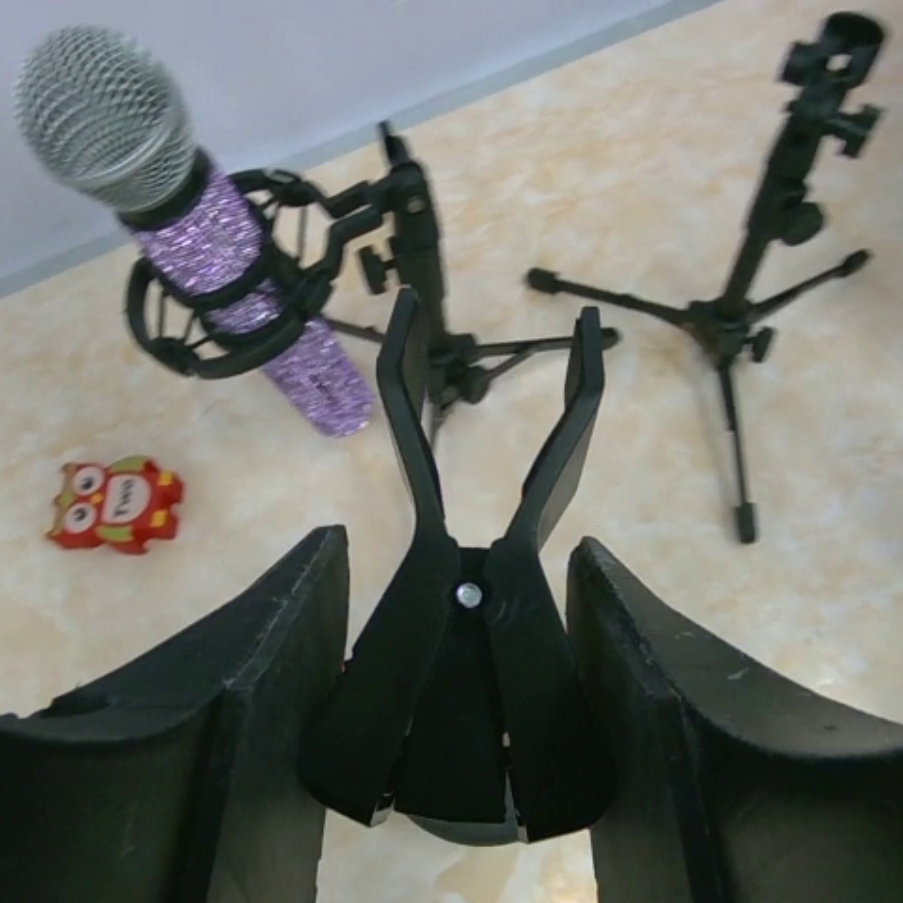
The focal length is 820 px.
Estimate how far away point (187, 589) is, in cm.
45.8
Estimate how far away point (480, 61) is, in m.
0.622
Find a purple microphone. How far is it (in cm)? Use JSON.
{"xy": [98, 104], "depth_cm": 24.3}
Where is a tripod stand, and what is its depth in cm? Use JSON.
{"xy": [824, 66], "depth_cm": 33.7}
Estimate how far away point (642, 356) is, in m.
0.503
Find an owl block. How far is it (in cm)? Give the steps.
Position in the image: (115, 503)
Opposite edges: (54, 498), (172, 508)
Apparent span = √((172 - 54)² + (508 - 498)²) = 118 px
Real span ≈ 7.0 cm
Distance from the camera = focal length × real span / apparent span = 820 × 7.0 / 118 = 48.6 cm
